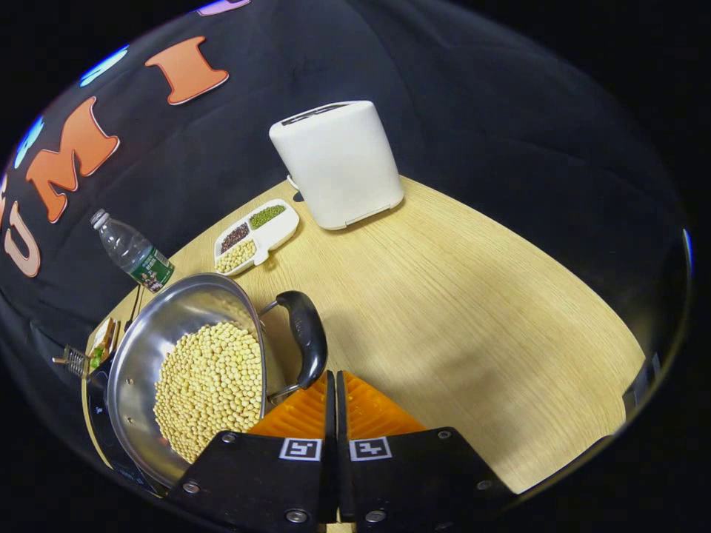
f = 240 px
In the real scene, the white appliance near x=338, y=163 and the steel pot near x=145, y=356 are separated by 36.3 cm, point to point.
The steel pot near x=145, y=356 is at a depth of 19.8 cm.
Going straight from the surface at x=447, y=240 to the surface at x=184, y=417 covers 34.9 cm.
The surface at x=224, y=133 is at a depth of 41.9 cm.
